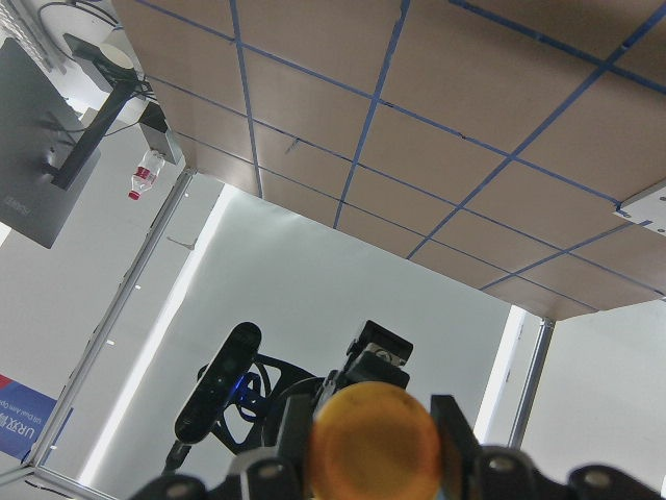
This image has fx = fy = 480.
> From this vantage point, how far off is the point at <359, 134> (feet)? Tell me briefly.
Depth: 3.0 feet.
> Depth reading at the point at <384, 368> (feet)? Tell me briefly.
0.8 feet from the camera.
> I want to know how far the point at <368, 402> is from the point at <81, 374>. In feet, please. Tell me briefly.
Roughly 4.9 feet.
